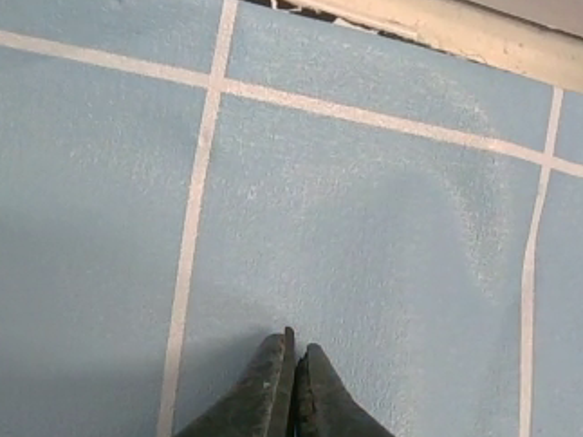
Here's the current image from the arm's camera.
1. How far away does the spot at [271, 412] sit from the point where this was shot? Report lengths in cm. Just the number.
10.2
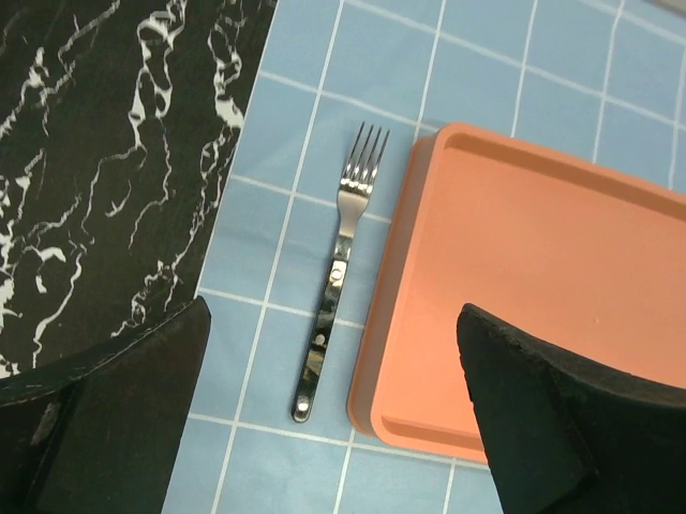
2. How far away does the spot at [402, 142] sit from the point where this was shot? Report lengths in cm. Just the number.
32.4
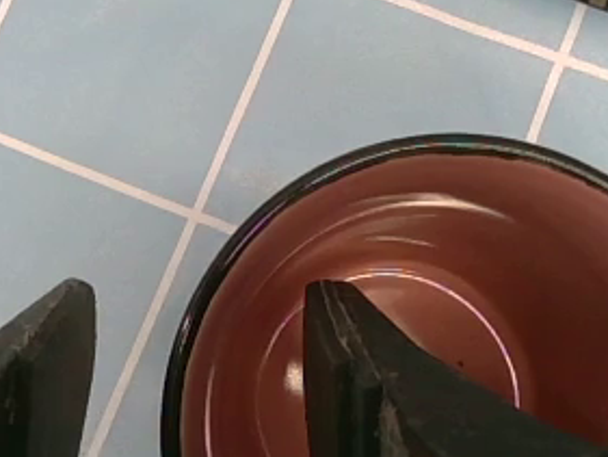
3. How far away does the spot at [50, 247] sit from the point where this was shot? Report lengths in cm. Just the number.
24.3
